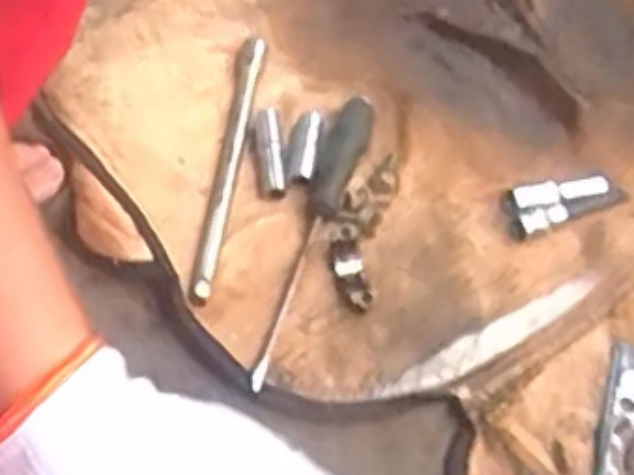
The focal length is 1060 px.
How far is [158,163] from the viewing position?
2.658ft

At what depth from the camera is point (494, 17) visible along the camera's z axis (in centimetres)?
95.2

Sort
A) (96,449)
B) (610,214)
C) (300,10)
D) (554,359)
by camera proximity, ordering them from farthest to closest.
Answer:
(300,10)
(610,214)
(554,359)
(96,449)

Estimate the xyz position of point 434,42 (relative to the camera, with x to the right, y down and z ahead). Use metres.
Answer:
(0.102, -0.170, 0.927)

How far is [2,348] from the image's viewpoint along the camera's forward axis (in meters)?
0.363

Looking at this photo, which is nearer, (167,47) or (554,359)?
(554,359)

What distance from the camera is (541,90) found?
2.931 feet

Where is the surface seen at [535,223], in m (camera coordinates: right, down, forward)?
(0.165, -0.011, 0.811)

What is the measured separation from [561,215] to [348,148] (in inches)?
6.69

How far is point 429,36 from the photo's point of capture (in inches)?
36.66

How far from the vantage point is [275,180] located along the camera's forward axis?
816 millimetres

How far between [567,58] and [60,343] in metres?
0.654

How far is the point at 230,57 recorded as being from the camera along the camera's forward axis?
87.7 cm

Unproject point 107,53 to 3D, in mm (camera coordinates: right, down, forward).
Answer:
(-170, -150, 848)

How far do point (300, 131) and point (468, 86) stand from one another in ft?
0.527

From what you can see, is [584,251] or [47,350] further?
[584,251]

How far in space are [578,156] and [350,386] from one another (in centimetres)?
28.2

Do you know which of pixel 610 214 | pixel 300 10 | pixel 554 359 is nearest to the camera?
pixel 554 359

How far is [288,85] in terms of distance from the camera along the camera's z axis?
0.884m

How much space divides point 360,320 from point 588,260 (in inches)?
7.16

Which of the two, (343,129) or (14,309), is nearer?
(14,309)

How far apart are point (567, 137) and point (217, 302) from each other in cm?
31.9

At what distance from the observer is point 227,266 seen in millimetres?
776
